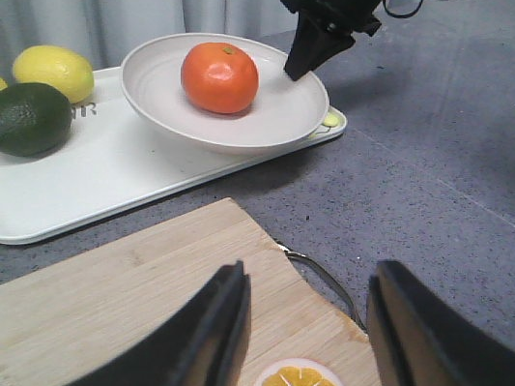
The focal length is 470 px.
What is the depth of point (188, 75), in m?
0.44
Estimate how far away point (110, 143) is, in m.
0.50
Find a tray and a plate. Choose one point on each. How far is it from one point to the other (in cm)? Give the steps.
Tray: at (117, 164), depth ≈ 46.8 cm
Plate: at (288, 108), depth ≈ 49.6 cm
Difference in the image plane ≈ 17.7 cm
Depth difference = 49.6 - 46.8 = 2.8 cm
Straight-line distance = √(difference in the image plane² + depth difference²) = √(17.7² + 2.8²) = 17.9 cm
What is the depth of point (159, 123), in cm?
39.0
